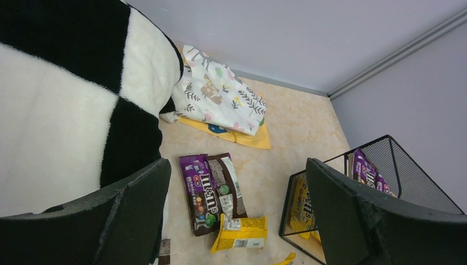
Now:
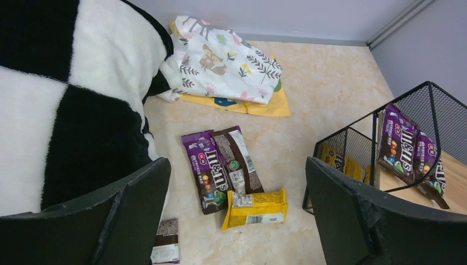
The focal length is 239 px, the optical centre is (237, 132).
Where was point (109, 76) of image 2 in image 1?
[148, 94]
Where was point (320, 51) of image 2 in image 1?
[294, 95]
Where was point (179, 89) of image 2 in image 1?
[180, 111]
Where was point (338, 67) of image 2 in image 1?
[308, 111]
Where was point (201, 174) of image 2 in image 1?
[195, 195]
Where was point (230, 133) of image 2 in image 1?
[222, 159]
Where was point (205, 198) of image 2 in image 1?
[197, 219]
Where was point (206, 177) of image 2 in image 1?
[199, 199]
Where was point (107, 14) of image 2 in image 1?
[148, 37]
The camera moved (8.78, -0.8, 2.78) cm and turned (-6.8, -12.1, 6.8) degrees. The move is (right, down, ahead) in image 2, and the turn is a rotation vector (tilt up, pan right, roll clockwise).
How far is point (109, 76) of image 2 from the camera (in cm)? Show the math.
In image 1: (148, 94)
Lens distortion: small
Corrected for the turn = (148, 94) rotated by (6.8, 12.1, -6.8) degrees = (195, 75)
Parallax in x = 195 − 109 = 86 px
Pixels from centre = 195 − 237 = -42 px
Depth = (focal length × move right − pixels from centre × move ahead) / parallax = (239 × 8.78 − (-42) × 2.78) / 86 = (2098.42 − (-116.76)) / 86 = 2215.18 / 86 = 25.8 cm
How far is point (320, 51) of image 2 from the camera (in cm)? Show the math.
In image 1: (294, 95)
Lens distortion: small
Corrected for the turn = (294, 95) rotated by (6.8, 12.1, -6.8) degrees = (346, 51)
Parallax in x = 346 − 320 = 26 px
Pixels from centre = 346 − 237 = 109 px
Depth = (focal length × move right − pixels from centre × move ahead) / parallax = (239 × 8.78 − 109 × 2.78) / 26 = (2098.42 − 303.02) / 26 = 1795.4 / 26 = 69.1 cm
